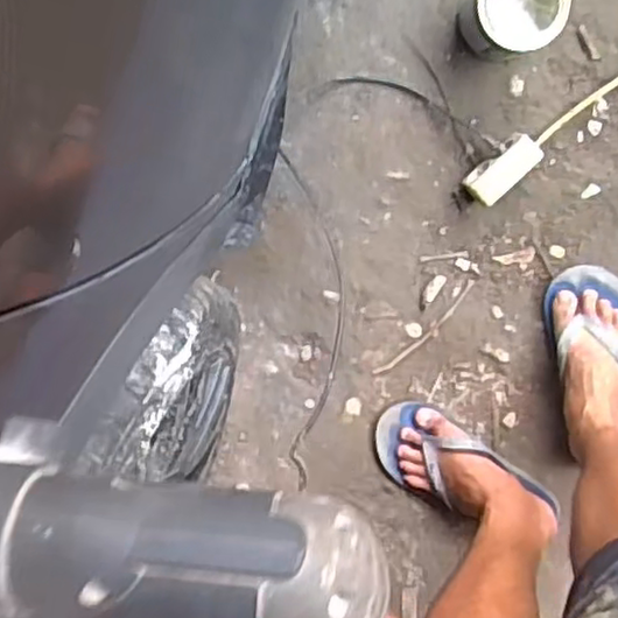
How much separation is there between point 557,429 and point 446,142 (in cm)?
43.3

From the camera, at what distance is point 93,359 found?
1.803 ft

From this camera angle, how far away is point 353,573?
0.917 ft

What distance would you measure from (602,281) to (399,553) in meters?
0.495

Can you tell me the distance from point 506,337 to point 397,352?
0.157 meters

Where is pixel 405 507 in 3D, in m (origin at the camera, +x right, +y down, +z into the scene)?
(0.142, 0.292, 1.184)

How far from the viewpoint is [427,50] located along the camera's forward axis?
3.453 ft

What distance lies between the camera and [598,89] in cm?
107.1

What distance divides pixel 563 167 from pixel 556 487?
45.2 cm

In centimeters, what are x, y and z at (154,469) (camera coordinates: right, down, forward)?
(-15.1, 15.6, 78.8)

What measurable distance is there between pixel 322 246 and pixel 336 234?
0.084 ft

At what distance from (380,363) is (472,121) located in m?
0.364

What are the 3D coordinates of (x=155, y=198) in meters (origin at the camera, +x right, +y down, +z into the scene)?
(-0.106, -0.076, 0.554)

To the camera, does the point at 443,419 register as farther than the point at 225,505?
Yes

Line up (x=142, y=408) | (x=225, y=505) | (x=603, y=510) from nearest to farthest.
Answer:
(x=225, y=505), (x=142, y=408), (x=603, y=510)

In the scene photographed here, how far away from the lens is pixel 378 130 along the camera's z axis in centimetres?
107.6

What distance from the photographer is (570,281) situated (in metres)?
1.104

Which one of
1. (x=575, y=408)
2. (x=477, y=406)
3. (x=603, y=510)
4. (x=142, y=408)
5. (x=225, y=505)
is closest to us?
(x=225, y=505)

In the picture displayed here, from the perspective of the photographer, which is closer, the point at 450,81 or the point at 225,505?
the point at 225,505

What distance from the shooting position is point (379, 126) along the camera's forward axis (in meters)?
1.074

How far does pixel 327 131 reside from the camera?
1085 millimetres

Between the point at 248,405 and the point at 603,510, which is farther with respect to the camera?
the point at 248,405

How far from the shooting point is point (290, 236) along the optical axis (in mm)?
1125
